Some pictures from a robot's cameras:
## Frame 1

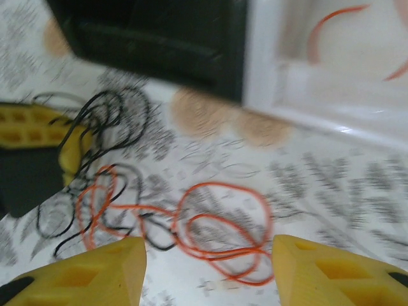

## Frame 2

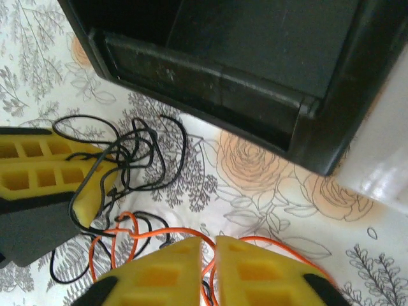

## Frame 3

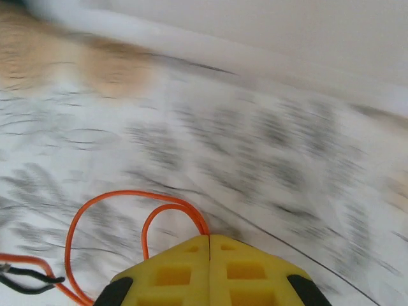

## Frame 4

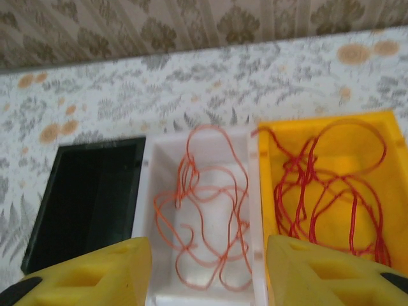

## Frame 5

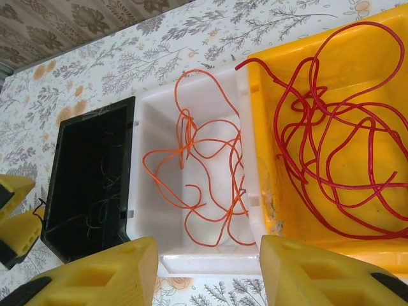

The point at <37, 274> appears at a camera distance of 36.2 centimeters.
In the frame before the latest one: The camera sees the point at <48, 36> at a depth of 48.0 centimeters.
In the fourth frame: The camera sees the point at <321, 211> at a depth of 25.8 centimeters.
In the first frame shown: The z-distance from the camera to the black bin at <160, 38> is 12.3 centimeters.
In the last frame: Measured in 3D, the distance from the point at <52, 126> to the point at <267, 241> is 48.8 centimeters.
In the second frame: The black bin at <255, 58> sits 12.1 centimeters from the camera.
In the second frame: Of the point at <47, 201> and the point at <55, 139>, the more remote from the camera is the point at <55, 139>.
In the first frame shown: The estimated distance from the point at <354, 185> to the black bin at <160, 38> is 12.5 centimeters.
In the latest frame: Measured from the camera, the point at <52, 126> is 45.6 centimeters away.
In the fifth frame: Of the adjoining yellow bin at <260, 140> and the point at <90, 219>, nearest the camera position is the adjoining yellow bin at <260, 140>.
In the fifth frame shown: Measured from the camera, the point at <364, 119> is 20.5 centimeters away.
